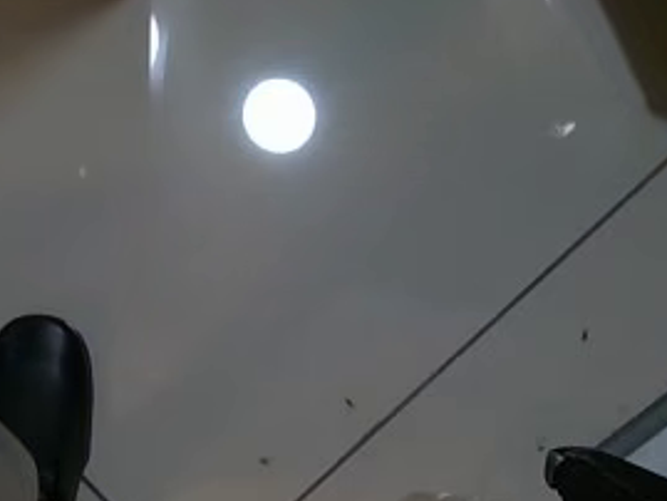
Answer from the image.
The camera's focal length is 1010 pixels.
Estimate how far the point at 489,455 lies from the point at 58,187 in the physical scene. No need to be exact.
Around 32cm, point to point.
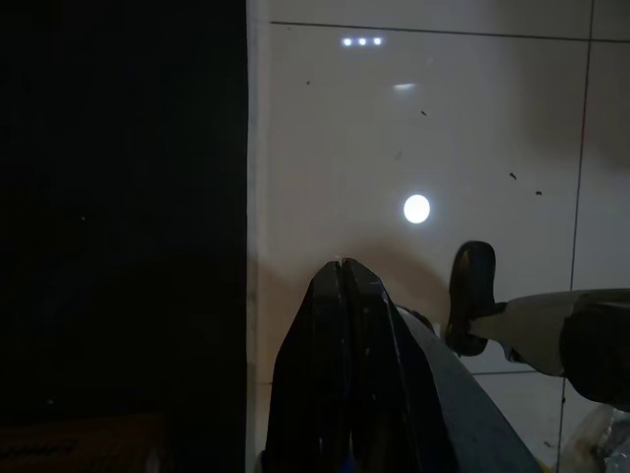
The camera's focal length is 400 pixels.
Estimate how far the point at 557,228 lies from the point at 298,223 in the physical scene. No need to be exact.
Around 42cm, point to point.
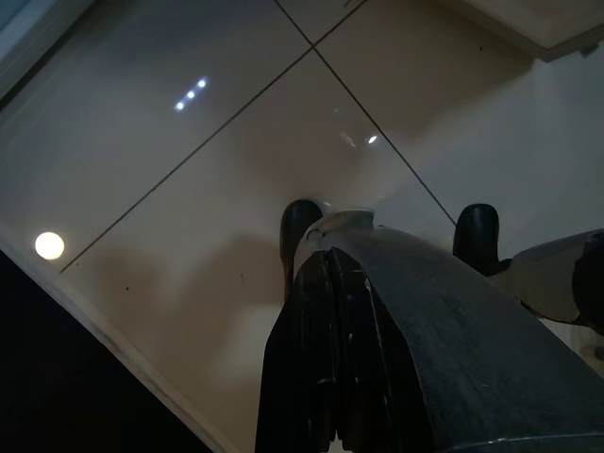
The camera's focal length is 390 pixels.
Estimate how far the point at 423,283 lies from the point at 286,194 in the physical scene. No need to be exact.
Around 51cm, point to point.
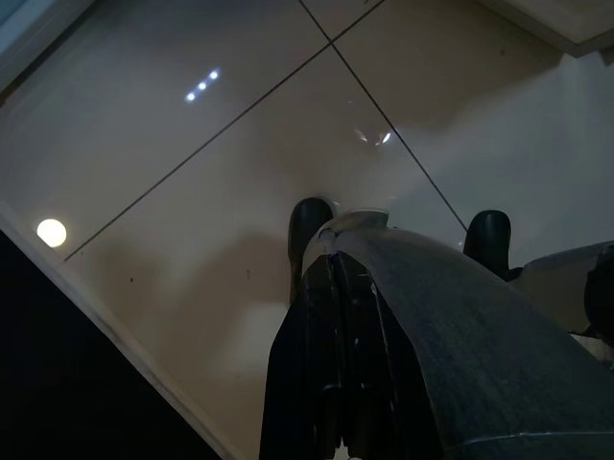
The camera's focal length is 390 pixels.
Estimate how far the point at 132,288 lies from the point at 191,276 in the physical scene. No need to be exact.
Around 9cm, point to point.
